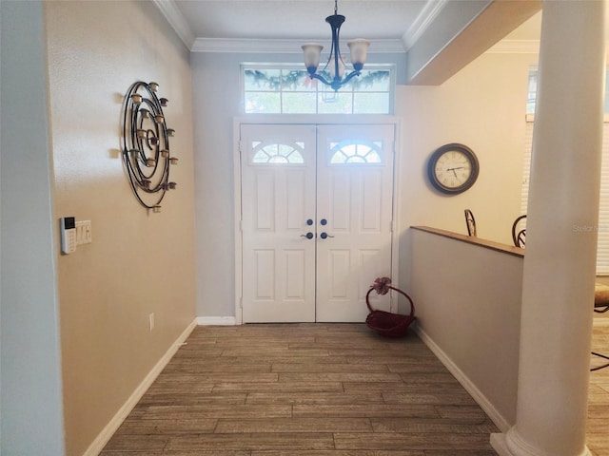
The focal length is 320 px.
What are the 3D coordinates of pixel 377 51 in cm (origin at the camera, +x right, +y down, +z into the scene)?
(75, -181, 332)

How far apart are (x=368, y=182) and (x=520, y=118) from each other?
1.70m

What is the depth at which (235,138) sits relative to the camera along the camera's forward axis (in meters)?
3.32

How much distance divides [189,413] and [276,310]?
156cm

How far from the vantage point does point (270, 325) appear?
3.45 meters

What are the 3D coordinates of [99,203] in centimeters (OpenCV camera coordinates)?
(-110, -13, 175)

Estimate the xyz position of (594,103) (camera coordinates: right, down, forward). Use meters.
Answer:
(1.24, -0.54, 1.39)

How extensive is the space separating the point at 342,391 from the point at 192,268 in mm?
1925

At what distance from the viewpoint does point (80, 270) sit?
159 cm

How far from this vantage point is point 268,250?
3465 mm

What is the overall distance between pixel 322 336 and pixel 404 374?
0.91 metres

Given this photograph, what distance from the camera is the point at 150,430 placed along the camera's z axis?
1.88 metres

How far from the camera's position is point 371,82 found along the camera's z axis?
3.44 m

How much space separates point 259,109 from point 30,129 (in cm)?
231

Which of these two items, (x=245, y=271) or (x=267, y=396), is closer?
(x=267, y=396)

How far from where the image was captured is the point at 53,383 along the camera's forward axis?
1.45 metres

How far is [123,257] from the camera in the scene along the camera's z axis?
2010 millimetres

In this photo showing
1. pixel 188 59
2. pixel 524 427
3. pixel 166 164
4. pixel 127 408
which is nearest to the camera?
pixel 524 427

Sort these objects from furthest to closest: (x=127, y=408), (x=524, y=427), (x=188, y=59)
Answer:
(x=188, y=59), (x=127, y=408), (x=524, y=427)

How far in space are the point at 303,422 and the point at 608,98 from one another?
463cm

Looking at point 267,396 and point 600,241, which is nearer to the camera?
point 267,396

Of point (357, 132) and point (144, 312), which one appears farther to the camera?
point (357, 132)

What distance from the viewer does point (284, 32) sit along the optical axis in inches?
123
